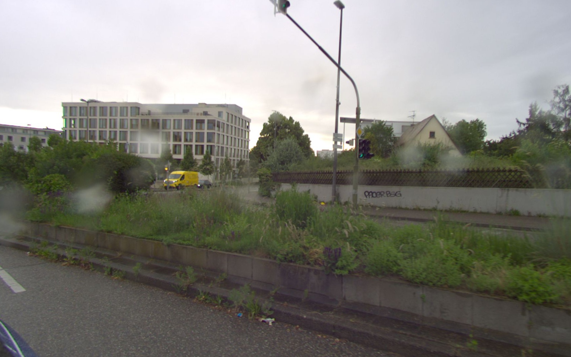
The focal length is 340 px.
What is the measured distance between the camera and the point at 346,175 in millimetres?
17880

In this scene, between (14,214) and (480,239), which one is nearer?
(14,214)

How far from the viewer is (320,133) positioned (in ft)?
58.3

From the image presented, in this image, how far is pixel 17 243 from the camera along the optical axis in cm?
715

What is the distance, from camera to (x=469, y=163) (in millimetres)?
14748

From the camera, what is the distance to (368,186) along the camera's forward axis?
1653 centimetres

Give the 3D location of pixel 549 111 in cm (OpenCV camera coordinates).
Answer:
(4532, -1122, 5870)

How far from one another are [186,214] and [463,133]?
71.3 m

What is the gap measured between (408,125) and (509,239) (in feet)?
217

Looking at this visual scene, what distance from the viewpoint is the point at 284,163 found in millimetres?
27322

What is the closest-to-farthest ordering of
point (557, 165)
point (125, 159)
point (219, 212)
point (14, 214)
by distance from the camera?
point (219, 212), point (14, 214), point (125, 159), point (557, 165)

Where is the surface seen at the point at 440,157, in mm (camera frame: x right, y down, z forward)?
(7862, -1030, 17450)

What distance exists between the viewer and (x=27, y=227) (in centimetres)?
778

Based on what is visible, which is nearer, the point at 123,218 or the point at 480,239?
the point at 123,218

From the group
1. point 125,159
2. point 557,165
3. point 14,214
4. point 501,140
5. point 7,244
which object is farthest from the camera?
point 501,140

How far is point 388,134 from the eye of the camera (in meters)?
65.4

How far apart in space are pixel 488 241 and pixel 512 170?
267 cm

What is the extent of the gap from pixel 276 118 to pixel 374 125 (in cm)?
2593

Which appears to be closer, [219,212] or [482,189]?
[219,212]

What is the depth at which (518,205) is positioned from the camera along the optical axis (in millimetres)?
12278

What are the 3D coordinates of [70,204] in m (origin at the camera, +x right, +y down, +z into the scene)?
(-5.32, 0.62, 8.49)

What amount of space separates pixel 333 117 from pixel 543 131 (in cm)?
4131

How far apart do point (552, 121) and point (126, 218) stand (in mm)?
67845
